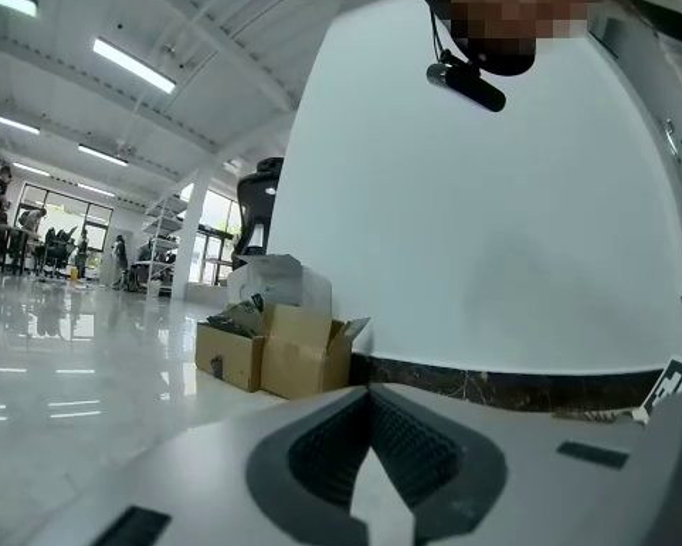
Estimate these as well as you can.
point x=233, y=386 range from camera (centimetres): 49.7
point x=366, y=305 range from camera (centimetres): 57.0
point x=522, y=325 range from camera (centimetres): 37.0
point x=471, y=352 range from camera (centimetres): 42.1
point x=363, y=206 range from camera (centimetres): 60.9
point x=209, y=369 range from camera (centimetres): 54.4
